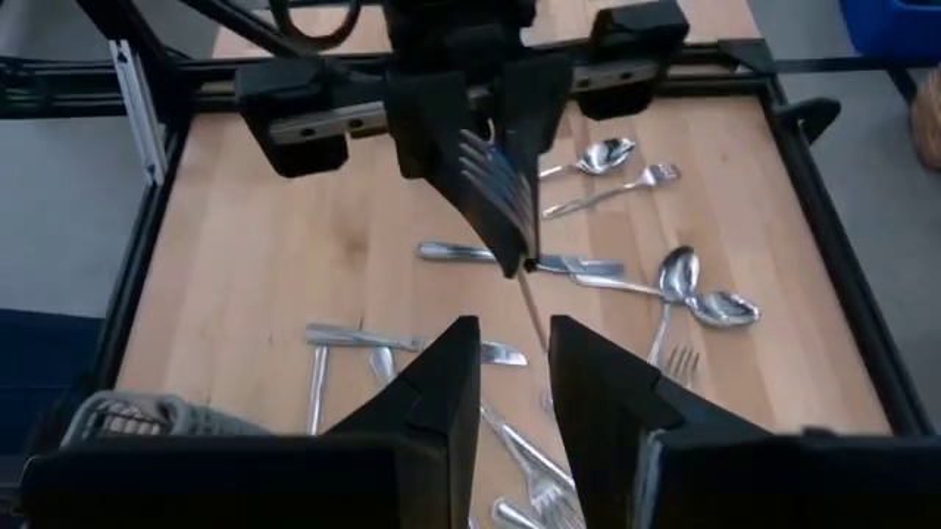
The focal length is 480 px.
Q: Operator question: how far should I jog the arm left/right and up/down to center on the fork at (x=490, y=180)?
A: 0.1 inches to the left / 0.9 inches up.
Q: How far from the camera would you say the fork at (x=490, y=180) is?
A: 7.1 inches.
